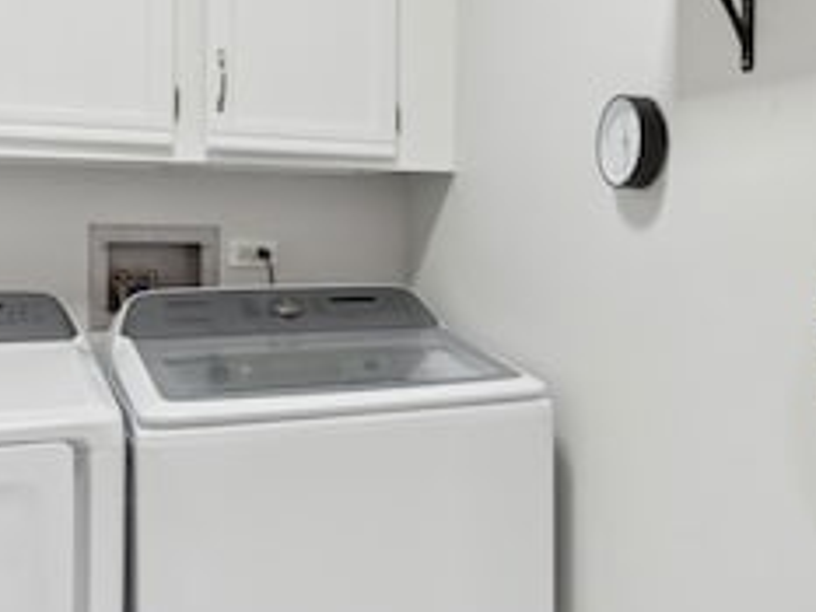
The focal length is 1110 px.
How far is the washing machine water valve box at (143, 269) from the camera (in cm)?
252.1
